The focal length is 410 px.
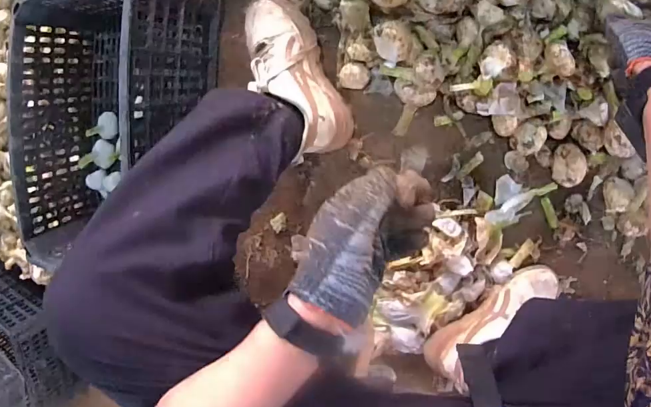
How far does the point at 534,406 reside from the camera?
0.339 metres

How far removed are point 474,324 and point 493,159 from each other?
246 millimetres

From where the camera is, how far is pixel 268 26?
0.512 metres

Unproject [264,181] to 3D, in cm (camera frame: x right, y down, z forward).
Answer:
(-6.8, -2.4, 45.5)

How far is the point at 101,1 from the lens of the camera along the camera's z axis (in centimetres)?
52.9

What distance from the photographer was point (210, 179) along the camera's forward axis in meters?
0.388

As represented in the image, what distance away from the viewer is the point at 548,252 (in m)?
0.584

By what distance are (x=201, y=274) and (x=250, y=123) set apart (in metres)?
0.186

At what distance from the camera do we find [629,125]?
12.42 inches

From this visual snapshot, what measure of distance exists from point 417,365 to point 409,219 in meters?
0.467

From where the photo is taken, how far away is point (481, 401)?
0.348 metres

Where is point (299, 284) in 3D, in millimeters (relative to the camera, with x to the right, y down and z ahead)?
(-19, 58, 288)

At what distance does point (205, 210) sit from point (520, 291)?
0.454 metres

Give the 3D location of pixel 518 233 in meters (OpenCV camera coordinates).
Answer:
(0.300, 0.052, 0.593)

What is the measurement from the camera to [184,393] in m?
0.289

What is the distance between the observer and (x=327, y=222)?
0.298 metres
